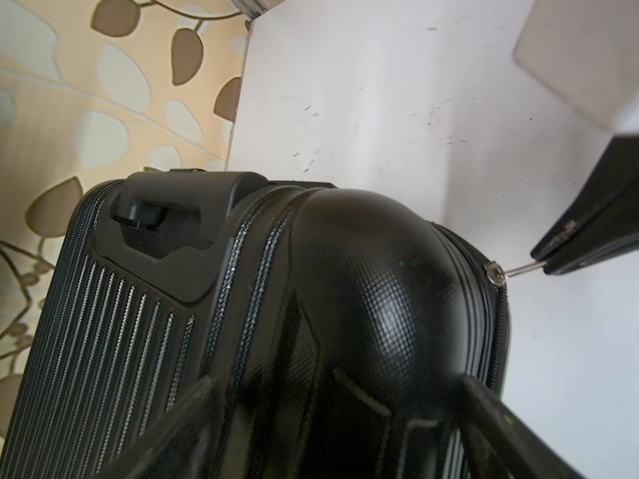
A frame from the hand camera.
the spot at (296,116) vs the spot at (109,281) nearer - the spot at (109,281)
closer to viewer the spot at (546,331) vs the spot at (180,409) - the spot at (180,409)
distance from camera to the spot at (266,261) - 11.6 centimeters
the spot at (357,447) range from camera - 8.2 centimeters
camera-to-spot at (573,400) distance - 19.0 centimeters
point-to-point distance the spot at (573,400)–the spot at (180,409) - 26.8 centimeters
